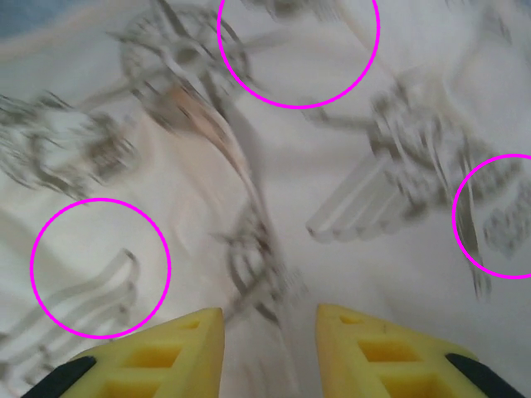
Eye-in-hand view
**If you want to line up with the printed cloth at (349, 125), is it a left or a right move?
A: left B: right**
B

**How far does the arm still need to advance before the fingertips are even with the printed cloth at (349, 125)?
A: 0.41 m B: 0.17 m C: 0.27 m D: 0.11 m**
D

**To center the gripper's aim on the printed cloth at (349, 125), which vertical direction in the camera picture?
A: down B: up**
B

